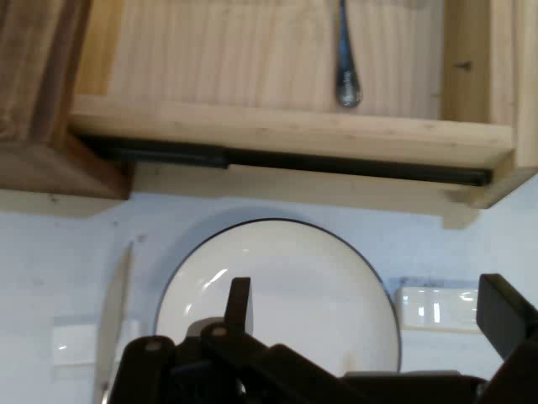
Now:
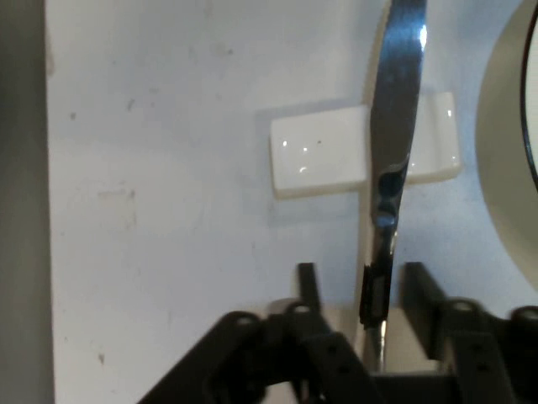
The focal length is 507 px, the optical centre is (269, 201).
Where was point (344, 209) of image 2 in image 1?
[89, 375]
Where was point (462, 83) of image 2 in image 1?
[152, 311]
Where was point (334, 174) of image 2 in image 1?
[81, 358]
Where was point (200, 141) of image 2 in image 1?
[18, 332]
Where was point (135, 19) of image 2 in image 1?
out of view
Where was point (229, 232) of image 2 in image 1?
[27, 386]
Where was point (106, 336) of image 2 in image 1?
out of view
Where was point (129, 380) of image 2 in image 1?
out of view
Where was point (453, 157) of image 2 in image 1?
hidden
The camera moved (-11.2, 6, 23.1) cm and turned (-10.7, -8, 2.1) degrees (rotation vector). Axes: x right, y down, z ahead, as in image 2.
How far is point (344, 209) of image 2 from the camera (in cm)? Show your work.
Match in image 1: (89, 375)
Lens distortion: small
With the camera's turn undone = (89, 375) rotated by (10.7, 8, -2.1) degrees = (176, 275)
Shift in x = 176 - 344 = -168 px
Pixels from centre = 176 - 269 = -93 px
Depth = (focal length * move right - pixels from centre * move ahead) / shift = (507 * (-11.2) - (-93) * 23.1) / (-168) = (-5678.4 - (-2148.3)) / (-168) = -3530.1 / (-168) = 21.0 cm
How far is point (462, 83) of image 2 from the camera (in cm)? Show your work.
Match in image 1: (152, 311)
Lens distortion: small
With the camera's turn undone = (152, 311) rotated by (10.7, 8, -2.1) degrees = (229, 216)
Shift in x = 229 - 462 = -233 px
Pixels from centre = 229 - 269 = -40 px
Depth = (focal length * move right - pixels from centre * move ahead) / shift = (507 * (-11.2) - (-40) * 23.1) / (-233) = (-5678.4 - (-924)) / (-233) = -4754.4 / (-233) = 20.4 cm
